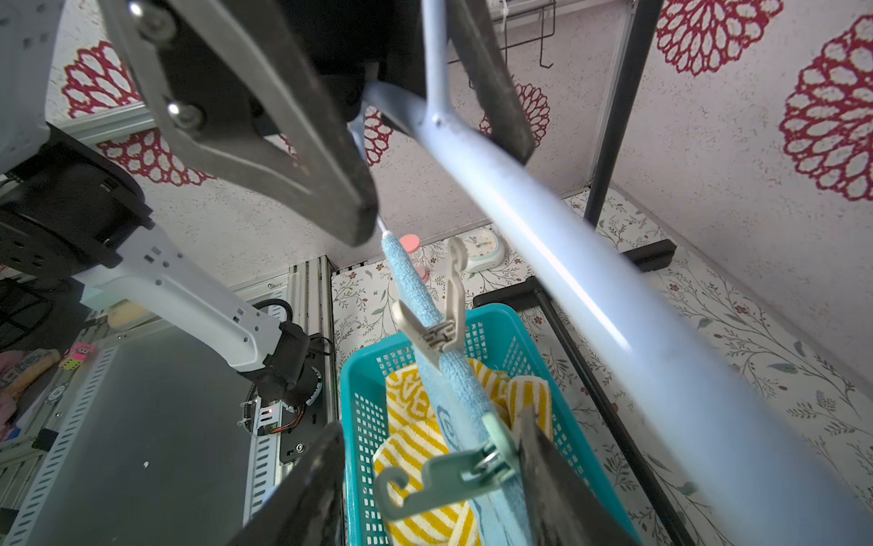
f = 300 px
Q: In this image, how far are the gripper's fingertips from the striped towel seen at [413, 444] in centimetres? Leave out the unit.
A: 34.6
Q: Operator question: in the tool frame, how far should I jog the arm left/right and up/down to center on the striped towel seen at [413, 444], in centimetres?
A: left by 2.7, down by 28.3
